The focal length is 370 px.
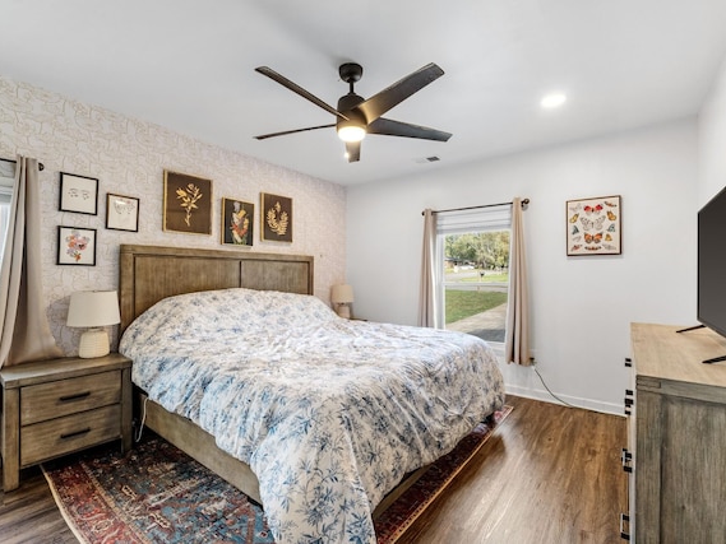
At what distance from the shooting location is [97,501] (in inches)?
76.8

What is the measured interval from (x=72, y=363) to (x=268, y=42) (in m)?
2.35

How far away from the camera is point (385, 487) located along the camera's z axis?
170cm

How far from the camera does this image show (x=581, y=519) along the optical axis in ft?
6.13

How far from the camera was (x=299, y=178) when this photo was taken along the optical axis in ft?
14.6

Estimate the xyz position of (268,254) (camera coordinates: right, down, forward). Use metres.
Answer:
(-1.04, -0.19, 3.98)

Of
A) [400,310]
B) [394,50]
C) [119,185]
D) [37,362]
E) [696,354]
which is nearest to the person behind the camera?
[696,354]

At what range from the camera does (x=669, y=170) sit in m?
3.01

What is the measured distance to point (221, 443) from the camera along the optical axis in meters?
1.78

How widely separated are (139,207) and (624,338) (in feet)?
14.1

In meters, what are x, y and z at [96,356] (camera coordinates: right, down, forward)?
(-1.86, 0.59, 2.53)

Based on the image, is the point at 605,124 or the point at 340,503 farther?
the point at 605,124

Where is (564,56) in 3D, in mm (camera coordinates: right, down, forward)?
(1152, -1234, 2102)

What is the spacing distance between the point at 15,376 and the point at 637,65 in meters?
4.07

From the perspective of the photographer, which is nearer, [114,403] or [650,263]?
[114,403]

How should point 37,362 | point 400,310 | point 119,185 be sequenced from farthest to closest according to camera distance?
point 400,310
point 119,185
point 37,362

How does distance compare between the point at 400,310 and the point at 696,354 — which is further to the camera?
the point at 400,310

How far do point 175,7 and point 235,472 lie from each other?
227cm

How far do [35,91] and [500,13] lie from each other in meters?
2.98

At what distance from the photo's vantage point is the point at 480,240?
13.6 feet

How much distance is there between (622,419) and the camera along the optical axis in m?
3.15

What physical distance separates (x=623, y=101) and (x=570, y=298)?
1686 mm

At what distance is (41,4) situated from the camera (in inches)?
67.2
